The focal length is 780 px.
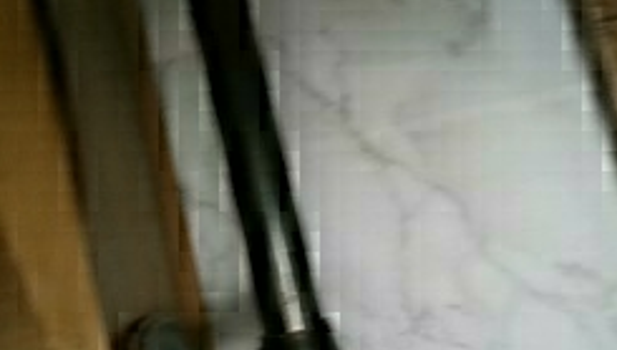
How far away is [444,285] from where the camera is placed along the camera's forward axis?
33.5cm

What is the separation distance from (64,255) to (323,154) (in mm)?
145

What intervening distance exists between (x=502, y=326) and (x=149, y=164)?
16.2 centimetres

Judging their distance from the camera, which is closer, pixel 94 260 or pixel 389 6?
pixel 94 260

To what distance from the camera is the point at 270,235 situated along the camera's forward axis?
257mm

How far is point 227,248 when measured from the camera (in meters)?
0.342

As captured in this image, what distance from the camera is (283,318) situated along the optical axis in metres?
0.256

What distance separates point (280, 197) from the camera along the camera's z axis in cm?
25.8

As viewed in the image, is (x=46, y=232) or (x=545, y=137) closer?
(x=46, y=232)

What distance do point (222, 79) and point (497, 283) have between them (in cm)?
15.4

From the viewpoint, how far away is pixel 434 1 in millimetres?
334

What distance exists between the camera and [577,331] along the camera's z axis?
33.1cm

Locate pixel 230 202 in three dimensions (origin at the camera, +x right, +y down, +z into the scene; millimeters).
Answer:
(-34, 12, 342)

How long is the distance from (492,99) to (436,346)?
0.356 feet

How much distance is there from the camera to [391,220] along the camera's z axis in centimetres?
33.6

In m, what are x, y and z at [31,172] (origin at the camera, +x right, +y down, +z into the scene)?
(-0.076, -0.001, 0.217)

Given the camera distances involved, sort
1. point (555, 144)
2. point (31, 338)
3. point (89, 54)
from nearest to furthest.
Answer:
1. point (31, 338)
2. point (89, 54)
3. point (555, 144)

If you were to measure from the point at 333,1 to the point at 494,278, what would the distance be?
0.456 ft

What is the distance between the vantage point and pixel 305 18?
13.35 inches

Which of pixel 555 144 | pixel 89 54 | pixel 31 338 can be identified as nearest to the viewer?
pixel 31 338

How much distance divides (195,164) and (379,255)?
8.9cm

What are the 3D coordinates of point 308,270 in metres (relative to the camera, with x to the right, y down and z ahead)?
(0.000, 0.032, 0.260)

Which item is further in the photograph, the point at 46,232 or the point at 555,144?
the point at 555,144
